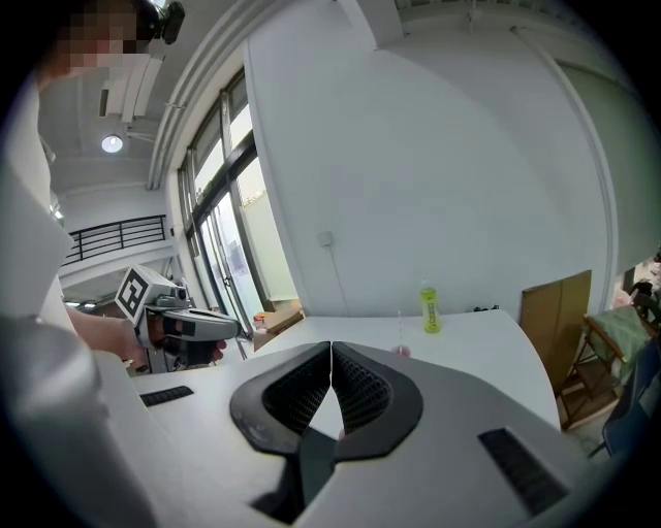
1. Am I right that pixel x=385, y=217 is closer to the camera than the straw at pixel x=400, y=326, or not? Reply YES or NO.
NO
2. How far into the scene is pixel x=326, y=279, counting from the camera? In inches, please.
approximately 38.7 inches
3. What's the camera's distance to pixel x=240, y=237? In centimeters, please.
approximately 165.9 centimeters
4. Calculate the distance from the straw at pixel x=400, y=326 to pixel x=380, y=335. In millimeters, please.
approximately 100 millimeters
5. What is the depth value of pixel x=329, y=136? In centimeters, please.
approximately 76.1 centimeters
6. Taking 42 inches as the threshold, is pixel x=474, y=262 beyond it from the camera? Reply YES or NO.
NO
